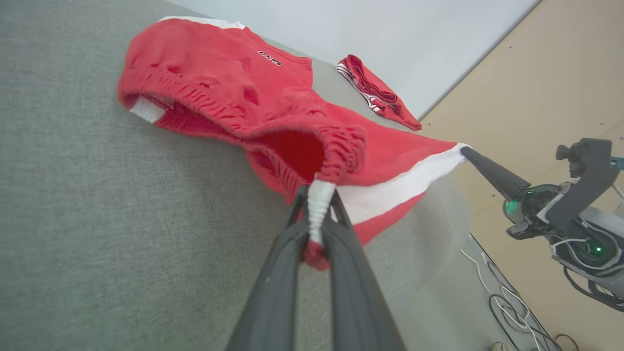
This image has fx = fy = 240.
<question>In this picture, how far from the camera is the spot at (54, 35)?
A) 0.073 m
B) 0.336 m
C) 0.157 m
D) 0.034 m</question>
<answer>C) 0.157 m</answer>
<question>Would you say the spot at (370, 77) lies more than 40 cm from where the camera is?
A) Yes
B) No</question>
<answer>A) Yes</answer>
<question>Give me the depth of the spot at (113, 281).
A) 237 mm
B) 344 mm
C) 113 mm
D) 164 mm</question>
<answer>C) 113 mm</answer>
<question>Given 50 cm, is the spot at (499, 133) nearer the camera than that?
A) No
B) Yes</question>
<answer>A) No</answer>
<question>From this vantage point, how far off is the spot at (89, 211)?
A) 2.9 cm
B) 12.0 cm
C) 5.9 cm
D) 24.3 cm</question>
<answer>B) 12.0 cm</answer>
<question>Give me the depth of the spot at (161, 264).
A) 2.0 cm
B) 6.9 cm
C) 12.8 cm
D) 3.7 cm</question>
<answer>C) 12.8 cm</answer>
